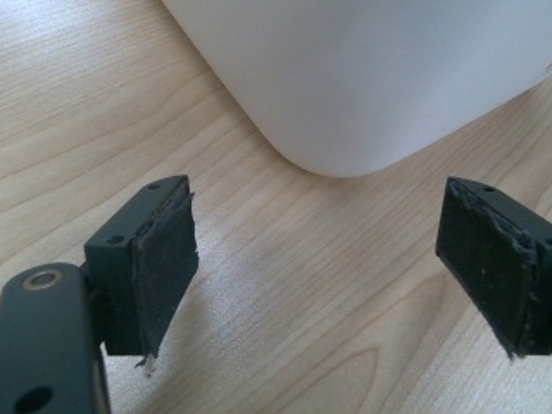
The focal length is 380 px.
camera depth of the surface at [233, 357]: 0.117 metres
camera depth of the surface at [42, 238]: 0.125 metres
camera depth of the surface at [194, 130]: 0.151 metres
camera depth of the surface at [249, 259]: 0.132 metres
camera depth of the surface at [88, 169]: 0.138 metres
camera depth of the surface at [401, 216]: 0.147 metres
